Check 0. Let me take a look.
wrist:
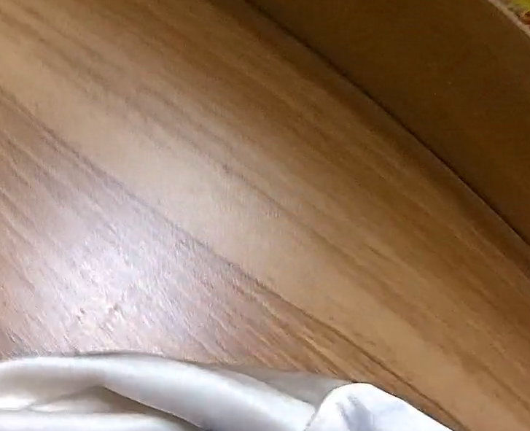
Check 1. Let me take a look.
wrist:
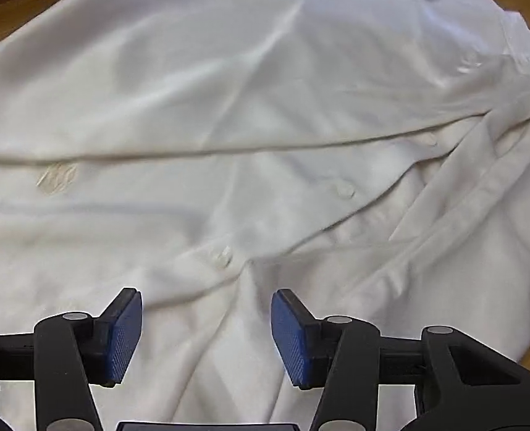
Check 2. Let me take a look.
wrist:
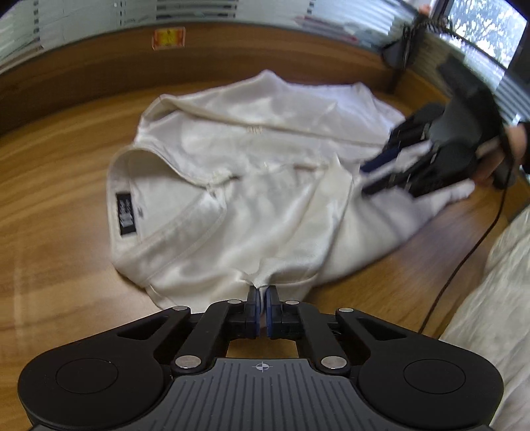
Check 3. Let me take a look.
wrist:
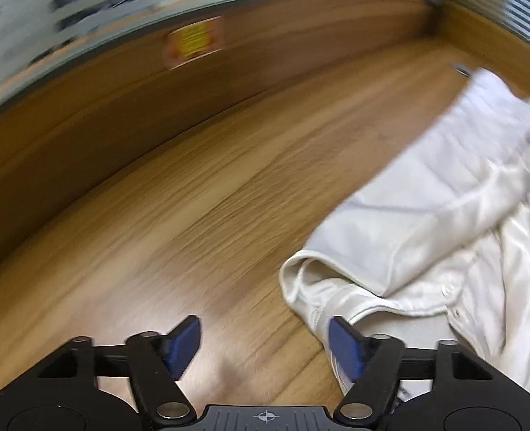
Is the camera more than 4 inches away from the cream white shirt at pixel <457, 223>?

yes

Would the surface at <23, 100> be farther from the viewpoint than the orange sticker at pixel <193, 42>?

no

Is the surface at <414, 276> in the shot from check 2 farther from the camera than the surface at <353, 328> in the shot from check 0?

yes

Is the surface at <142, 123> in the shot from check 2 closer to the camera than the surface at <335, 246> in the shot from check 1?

no

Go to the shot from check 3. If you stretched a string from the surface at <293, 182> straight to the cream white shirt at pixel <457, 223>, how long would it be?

6 inches

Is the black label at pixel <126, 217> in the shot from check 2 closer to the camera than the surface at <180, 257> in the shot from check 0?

no

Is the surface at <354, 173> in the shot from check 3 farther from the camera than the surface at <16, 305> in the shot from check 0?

yes

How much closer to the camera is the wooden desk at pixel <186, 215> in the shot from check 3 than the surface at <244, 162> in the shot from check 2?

2 inches

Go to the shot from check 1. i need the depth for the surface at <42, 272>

9 inches

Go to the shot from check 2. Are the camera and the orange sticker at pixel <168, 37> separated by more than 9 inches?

yes

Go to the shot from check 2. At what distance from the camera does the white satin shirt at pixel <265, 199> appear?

11 inches

